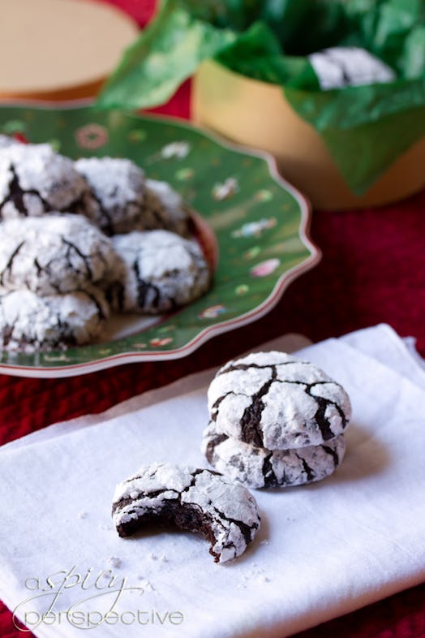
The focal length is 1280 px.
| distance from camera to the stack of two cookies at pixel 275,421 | 0.448 meters |
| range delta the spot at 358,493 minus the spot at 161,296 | -0.088 meters |
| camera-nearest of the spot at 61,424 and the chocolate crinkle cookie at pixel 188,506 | the chocolate crinkle cookie at pixel 188,506 |
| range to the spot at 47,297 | 0.524 meters |
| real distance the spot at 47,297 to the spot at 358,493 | 0.153 meters |
